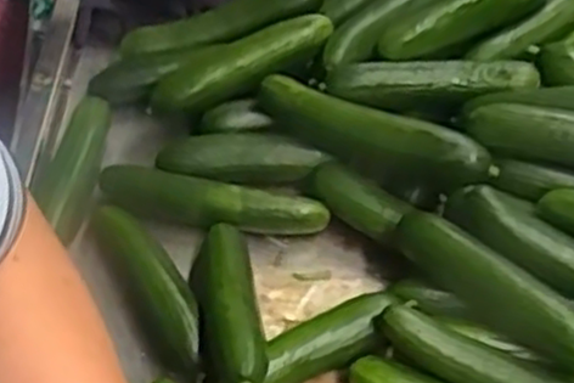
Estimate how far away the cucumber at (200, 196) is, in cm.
56.0
